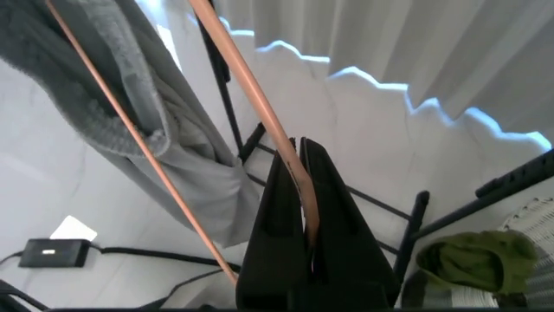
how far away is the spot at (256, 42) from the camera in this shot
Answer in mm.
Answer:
Approx. 1480mm.
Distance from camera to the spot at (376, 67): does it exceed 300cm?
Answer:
No.
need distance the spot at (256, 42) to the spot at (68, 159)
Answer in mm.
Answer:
Approx. 1050mm.
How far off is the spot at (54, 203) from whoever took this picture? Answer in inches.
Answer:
Approx. 44.9in.
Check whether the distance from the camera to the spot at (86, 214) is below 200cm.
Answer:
Yes.
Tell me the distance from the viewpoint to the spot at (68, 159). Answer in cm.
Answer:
Approx. 123.4cm.
